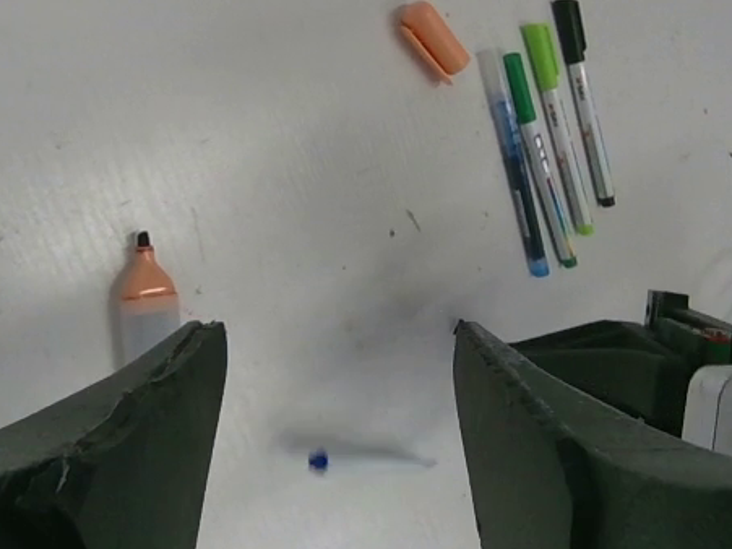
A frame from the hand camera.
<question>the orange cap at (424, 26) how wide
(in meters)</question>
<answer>0.020</answer>
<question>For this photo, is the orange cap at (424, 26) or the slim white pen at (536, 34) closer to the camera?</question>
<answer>orange cap</answer>
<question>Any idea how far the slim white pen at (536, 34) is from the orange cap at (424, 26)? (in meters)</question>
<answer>0.101</answer>
